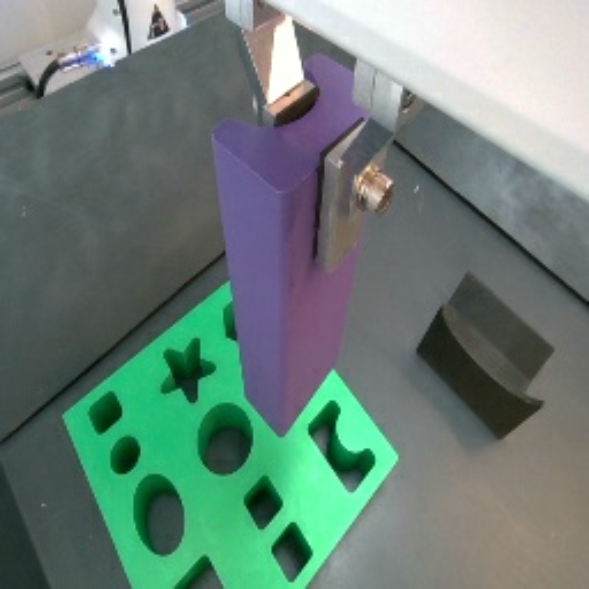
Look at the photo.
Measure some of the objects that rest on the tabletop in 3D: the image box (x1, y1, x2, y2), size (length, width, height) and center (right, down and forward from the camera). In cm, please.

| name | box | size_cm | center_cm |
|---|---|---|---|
| black plastic bracket | [416, 274, 554, 437] | [11.8, 10.7, 6.4] | [22.9, 4.6, 42.7] |

